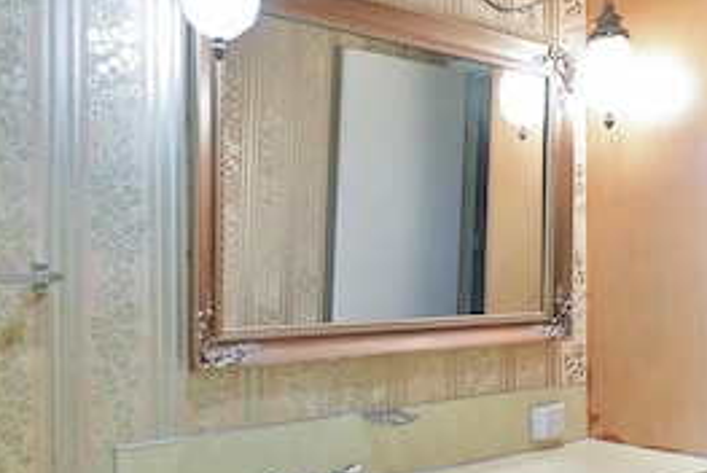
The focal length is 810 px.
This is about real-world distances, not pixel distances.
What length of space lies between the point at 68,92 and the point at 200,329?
0.47 metres

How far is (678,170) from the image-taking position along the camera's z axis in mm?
2002

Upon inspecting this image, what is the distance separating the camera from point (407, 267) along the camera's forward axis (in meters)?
1.84

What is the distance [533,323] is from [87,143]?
118 centimetres

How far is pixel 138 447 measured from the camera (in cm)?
147

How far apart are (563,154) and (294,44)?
2.76ft

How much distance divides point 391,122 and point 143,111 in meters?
0.56

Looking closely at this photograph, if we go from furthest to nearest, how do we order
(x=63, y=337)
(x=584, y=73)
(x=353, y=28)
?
(x=584, y=73) > (x=353, y=28) > (x=63, y=337)

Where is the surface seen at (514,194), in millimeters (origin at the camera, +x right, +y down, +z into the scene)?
(414, -104, 2040)

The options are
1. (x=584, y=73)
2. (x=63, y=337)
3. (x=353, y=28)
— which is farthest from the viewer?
(x=584, y=73)

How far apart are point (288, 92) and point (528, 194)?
0.73 m

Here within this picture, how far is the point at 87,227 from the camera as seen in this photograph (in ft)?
4.75

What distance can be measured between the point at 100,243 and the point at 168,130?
9.5 inches

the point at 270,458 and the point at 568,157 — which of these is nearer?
the point at 270,458

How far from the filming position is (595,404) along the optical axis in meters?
2.18

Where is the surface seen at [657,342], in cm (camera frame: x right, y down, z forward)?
(79, 28, 204)

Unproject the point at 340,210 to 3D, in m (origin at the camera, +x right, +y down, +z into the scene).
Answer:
(-0.02, -0.05, 1.74)

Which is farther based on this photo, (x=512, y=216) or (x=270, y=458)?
(x=512, y=216)

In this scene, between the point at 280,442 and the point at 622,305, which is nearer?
the point at 280,442

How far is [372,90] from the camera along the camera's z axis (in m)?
1.80

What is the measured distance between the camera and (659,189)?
2.04m

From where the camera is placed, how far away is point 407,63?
1864 millimetres

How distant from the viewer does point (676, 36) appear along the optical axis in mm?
2034
